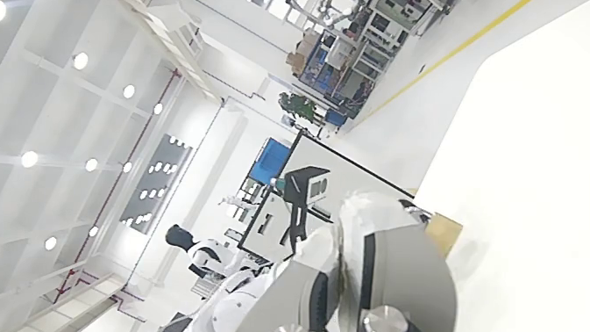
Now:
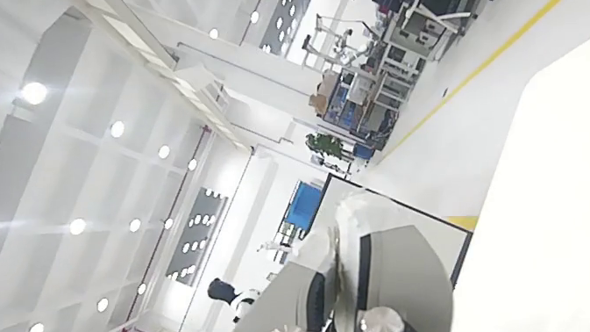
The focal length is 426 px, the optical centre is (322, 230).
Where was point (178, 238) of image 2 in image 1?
[136, 183]
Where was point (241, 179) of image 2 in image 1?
[208, 130]
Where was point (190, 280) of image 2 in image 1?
[145, 228]
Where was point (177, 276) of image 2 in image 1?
[132, 222]
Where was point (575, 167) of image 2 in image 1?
[498, 136]
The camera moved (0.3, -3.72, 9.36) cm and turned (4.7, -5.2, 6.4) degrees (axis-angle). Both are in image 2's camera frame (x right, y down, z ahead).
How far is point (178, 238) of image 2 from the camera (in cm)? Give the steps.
In image 1: (136, 183)
Lens distortion: small
Corrected for the turn = (136, 183) rotated by (-4.7, 5.2, -6.4) degrees = (179, 237)
Parallax in x = 179 - 178 = 1 px, too small to triangulate
Depth by eye ≈ 638.0 cm
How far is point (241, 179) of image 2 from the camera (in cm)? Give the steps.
In image 1: (208, 130)
Lens distortion: small
Corrected for the turn = (208, 130) rotated by (-4.7, 5.2, -6.4) degrees = (242, 179)
Parallax in x = 242 - 241 = 1 px, too small to triangulate
Depth by eye ≈ 638.1 cm
